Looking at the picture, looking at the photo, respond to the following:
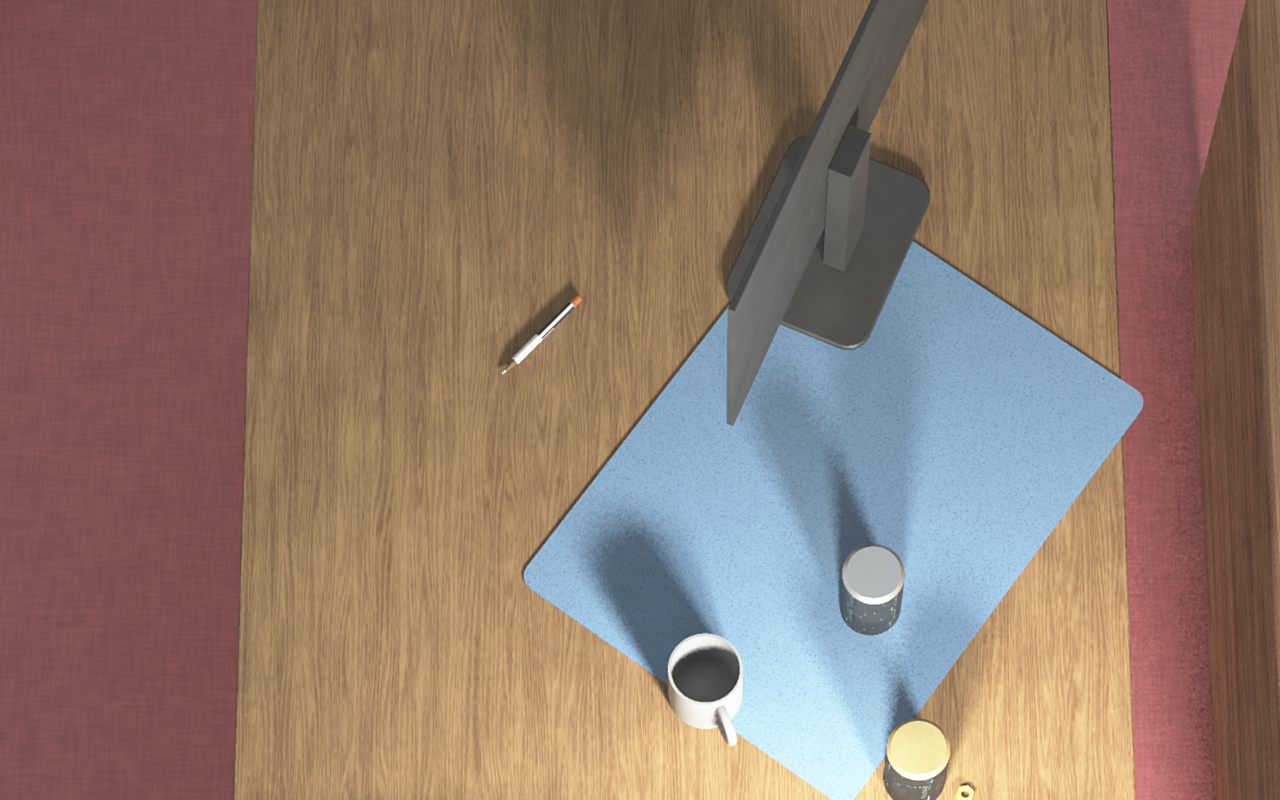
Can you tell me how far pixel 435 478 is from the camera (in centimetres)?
528.9

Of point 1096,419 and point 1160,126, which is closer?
point 1096,419

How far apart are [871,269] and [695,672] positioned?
50.0 cm

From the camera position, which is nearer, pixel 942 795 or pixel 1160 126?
pixel 942 795

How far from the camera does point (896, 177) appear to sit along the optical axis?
538.9 cm

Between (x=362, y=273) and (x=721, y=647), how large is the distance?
1.982 feet

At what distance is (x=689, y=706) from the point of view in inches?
201.56

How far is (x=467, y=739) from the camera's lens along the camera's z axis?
17.021ft

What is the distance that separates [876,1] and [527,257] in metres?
0.60

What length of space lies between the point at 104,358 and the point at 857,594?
1533mm

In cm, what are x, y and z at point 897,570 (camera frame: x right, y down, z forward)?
(27.1, 17.9, 511.5)

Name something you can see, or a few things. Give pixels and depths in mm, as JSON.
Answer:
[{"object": "pen", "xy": [544, 331], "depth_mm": 5336}]

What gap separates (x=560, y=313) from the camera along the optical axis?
534.3 centimetres

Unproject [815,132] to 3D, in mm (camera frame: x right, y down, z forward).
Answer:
(178, -271, 4930)

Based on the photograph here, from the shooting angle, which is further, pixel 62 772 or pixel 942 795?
pixel 62 772

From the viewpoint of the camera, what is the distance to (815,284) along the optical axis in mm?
5347

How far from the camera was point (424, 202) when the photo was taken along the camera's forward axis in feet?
17.72

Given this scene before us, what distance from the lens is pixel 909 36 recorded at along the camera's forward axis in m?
5.32
